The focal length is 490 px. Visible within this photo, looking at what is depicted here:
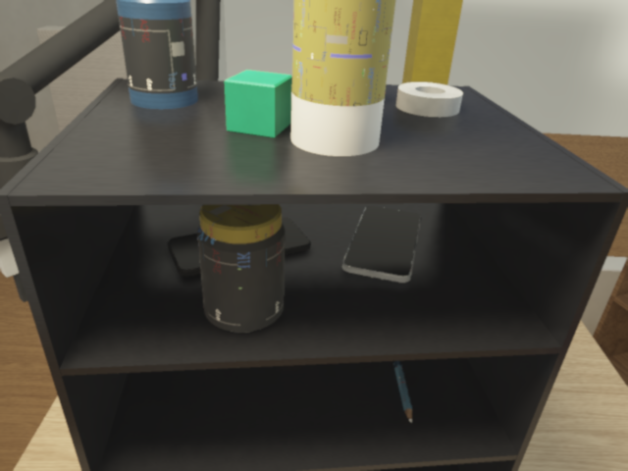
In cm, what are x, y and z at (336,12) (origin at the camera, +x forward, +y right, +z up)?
(33.7, 1.5, 15.5)

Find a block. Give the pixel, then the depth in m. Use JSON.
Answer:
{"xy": [258, 103], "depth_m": 0.406}

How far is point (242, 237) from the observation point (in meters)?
0.374

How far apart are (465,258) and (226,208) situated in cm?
28.9

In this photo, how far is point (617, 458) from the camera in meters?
0.859

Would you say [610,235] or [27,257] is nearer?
[27,257]

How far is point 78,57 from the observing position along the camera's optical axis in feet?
2.128

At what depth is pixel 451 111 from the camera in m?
0.500

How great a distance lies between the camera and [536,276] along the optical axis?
466 mm

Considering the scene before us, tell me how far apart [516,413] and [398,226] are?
0.239 metres

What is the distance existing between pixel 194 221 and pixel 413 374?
1.069 ft

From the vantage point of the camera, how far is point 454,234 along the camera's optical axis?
0.595m

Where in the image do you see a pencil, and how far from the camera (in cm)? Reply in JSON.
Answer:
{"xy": [403, 390], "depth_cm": 56.1}

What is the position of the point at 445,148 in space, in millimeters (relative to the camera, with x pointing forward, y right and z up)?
(417, 113, 74)

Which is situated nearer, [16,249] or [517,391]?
[16,249]

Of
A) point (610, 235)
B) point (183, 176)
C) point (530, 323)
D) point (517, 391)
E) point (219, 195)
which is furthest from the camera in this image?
point (517, 391)

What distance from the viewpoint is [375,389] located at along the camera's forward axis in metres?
0.572

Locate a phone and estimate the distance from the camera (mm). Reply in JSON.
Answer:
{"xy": [384, 244], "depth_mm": 549}

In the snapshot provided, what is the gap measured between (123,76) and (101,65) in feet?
0.298

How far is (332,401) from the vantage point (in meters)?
0.553
